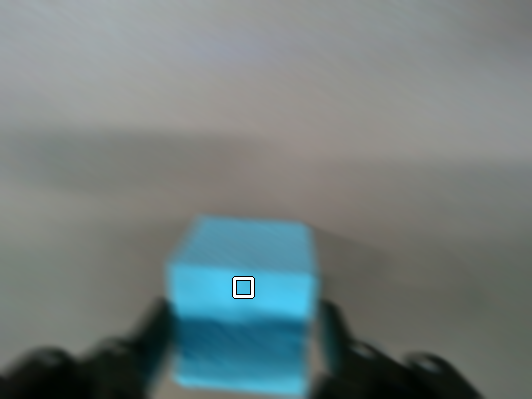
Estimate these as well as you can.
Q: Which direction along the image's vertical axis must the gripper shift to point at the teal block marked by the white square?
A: up
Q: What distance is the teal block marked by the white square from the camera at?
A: ~123 millimeters
